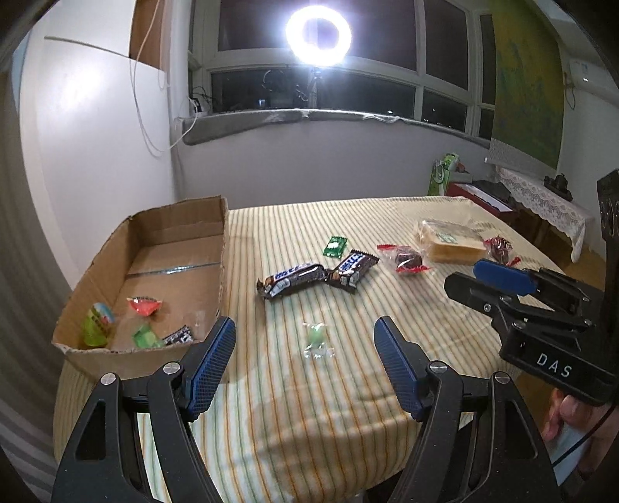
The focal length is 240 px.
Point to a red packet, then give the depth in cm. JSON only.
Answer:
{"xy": [144, 306], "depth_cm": 19.3}

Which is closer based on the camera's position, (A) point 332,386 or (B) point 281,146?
(A) point 332,386

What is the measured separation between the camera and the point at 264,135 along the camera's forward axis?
710 mm

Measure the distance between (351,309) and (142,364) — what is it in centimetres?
19.2

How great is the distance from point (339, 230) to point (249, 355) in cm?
24.0

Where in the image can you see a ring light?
(317,31)

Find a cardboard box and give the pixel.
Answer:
(218, 266)

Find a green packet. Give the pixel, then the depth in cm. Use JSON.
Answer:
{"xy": [335, 246], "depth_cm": 31.8}

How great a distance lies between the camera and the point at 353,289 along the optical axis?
0.795 ft

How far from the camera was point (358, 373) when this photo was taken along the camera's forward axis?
17.0 centimetres

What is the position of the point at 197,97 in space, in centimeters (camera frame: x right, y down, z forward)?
(-62.2, -92.2, 104.5)

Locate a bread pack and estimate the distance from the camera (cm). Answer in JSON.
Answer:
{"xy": [450, 241], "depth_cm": 28.9}

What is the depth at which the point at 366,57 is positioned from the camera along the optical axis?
1165 mm

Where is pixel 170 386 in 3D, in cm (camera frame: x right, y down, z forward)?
(-4.5, 4.3, 6.2)

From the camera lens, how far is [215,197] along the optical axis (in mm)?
314

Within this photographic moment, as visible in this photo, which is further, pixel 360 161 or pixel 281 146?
pixel 360 161

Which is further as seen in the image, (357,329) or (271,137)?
(271,137)

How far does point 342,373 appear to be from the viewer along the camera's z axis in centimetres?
17.0

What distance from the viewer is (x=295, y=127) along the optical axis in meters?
0.72

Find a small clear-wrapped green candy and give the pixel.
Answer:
(317, 341)

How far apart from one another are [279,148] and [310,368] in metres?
0.74

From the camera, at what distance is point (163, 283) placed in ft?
0.81

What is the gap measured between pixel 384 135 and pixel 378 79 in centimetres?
93.4
